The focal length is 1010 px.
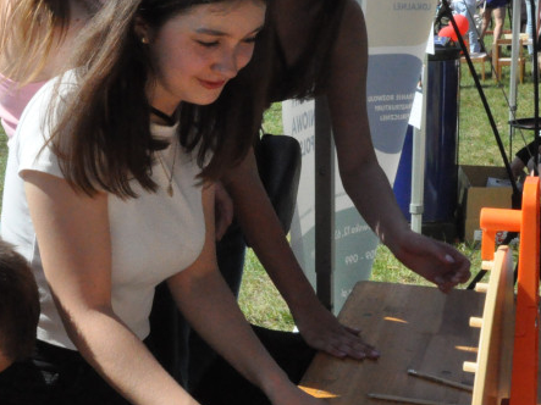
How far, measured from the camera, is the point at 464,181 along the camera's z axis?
5.73 m

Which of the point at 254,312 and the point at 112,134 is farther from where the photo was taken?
the point at 254,312

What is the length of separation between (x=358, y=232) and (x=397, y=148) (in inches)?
13.3

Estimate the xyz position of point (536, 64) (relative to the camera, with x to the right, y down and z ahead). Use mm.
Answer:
(594, -309, 2277)

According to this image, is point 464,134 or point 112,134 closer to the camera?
point 112,134

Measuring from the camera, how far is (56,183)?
1.43 m

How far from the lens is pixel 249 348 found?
1.68 m

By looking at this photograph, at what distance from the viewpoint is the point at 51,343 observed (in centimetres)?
162

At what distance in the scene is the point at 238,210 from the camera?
2.10 m

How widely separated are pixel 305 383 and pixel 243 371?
0.13m

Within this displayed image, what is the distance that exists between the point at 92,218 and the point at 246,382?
657mm

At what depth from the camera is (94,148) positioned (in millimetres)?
1421

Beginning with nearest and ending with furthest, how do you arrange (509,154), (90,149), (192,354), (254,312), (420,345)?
(90,149) → (420,345) → (192,354) → (254,312) → (509,154)

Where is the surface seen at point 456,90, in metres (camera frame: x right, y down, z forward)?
(1.06, -0.64, 5.83)

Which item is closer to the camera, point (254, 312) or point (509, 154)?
point (254, 312)

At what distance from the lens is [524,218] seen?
3.44 feet

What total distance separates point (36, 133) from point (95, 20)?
191 mm

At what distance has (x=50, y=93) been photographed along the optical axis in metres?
1.50

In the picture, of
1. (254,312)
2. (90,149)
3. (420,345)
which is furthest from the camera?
(254,312)

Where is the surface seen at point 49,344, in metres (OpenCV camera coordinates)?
(-0.36, 0.23, 1.62)

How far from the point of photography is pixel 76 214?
143 centimetres

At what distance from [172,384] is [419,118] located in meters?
3.82

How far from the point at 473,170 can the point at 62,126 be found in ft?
15.3
